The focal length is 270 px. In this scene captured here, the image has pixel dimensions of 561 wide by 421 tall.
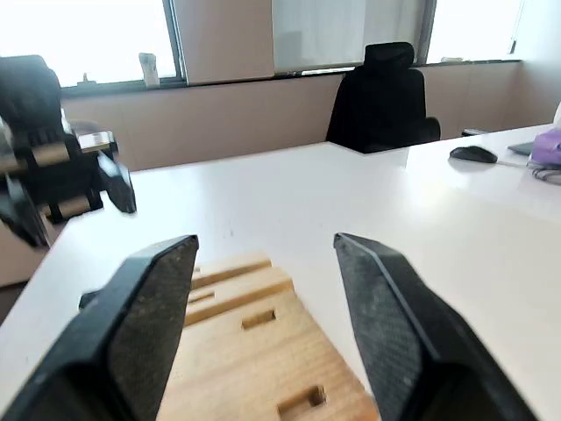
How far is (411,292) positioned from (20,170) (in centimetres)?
24.4

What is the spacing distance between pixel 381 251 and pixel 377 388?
1.40 inches

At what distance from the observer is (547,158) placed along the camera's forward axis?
1.959 ft

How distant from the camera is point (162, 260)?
76mm

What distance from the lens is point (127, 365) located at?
0.059 metres

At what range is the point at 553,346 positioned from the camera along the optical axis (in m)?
0.229

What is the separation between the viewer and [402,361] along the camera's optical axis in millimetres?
59

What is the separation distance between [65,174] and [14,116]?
0.046m

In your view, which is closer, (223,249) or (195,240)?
(195,240)

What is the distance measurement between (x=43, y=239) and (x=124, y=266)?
136 millimetres

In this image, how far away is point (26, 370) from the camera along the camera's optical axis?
0.266 m

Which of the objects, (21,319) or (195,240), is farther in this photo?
(21,319)

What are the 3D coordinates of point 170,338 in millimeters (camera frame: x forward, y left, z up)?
(78, 31, -33)

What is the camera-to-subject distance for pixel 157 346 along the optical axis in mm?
70

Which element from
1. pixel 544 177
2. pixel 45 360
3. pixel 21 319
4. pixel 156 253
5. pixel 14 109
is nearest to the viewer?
pixel 45 360

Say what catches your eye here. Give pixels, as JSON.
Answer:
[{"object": "black office chair", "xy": [383, 96]}]

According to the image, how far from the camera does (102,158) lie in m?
0.204

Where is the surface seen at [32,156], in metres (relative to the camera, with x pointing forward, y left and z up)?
(0.182, 0.168, 0.048)
